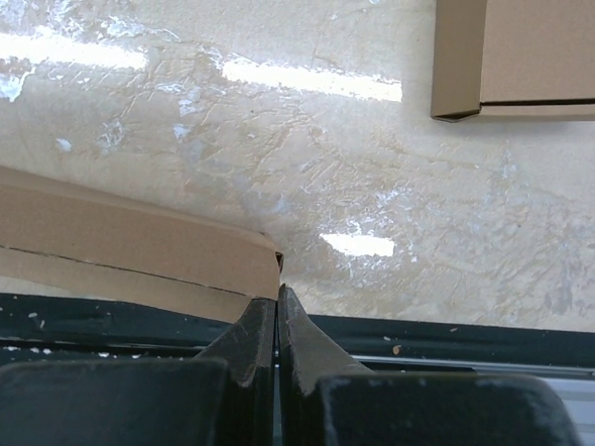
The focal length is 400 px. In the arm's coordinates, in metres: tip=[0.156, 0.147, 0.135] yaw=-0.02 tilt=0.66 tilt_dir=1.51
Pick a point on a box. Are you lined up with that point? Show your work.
Box: pixel (512, 60)
Going straight down, the gripper lands at: (272, 232)
Offset right in the picture ≈ 0.123 m
Offset up in the picture ≈ 0.100 m
Picture right, in the arm's axes = (cos(yaw), sin(yaw)) = (cos(-0.02), sin(-0.02)) = (1.000, -0.020)
Picture up, in the arm's axes = (-sin(yaw), cos(yaw)) = (0.020, 1.000)
Move = offset right × picture right + offset up × picture up = 0.123 × (1.000, -0.020) + 0.100 × (0.020, 1.000) = (0.125, 0.098) m
New position = tip + move = (0.156, 0.147) + (0.125, 0.098) = (0.281, 0.245) m
Length of the move = √(0.125² + 0.098²) = 0.159 m
Lined up (within 0.02 m)? 0.159 ≥ 0.02, so no
